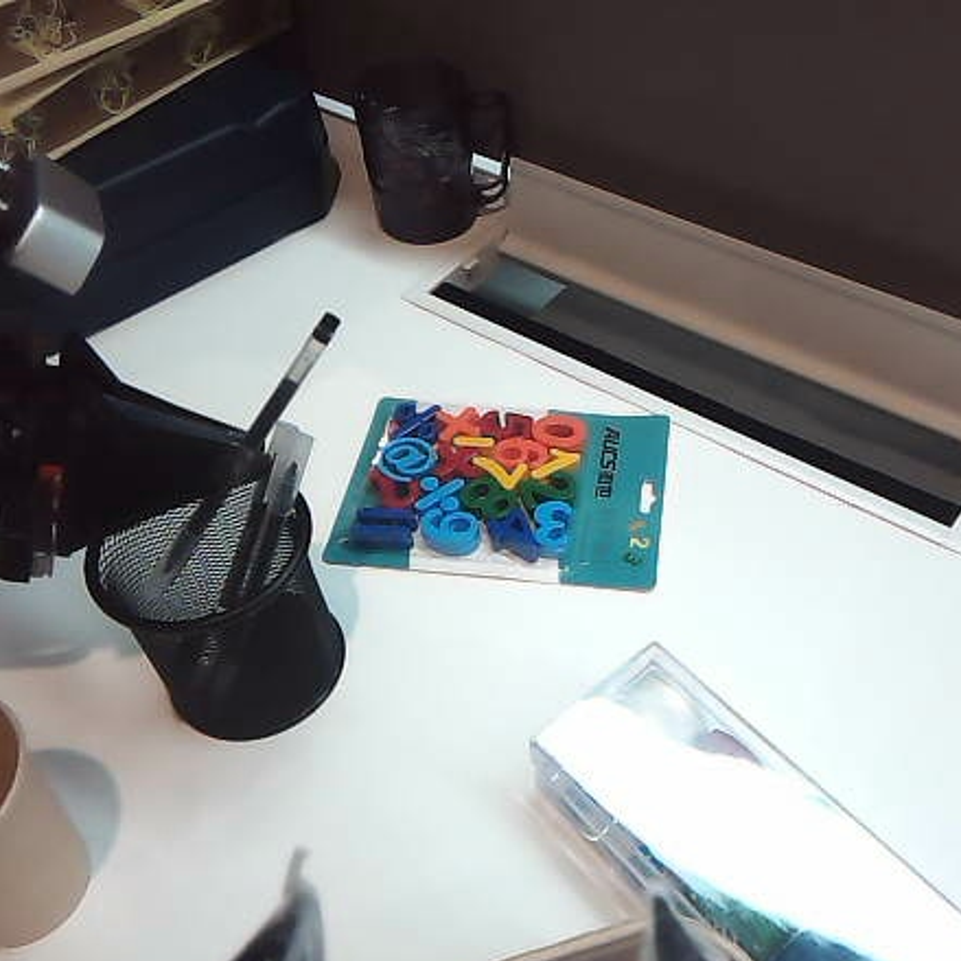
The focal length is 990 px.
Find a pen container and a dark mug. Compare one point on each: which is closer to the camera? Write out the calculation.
Pen container: pixel (239, 633), depth ≈ 40.4 cm
Dark mug: pixel (423, 125), depth ≈ 65.9 cm
Depths: 40.4 < 65.9
Closer: pen container
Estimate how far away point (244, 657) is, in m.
0.419
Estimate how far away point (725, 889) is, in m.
0.378
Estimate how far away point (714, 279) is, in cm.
64.4
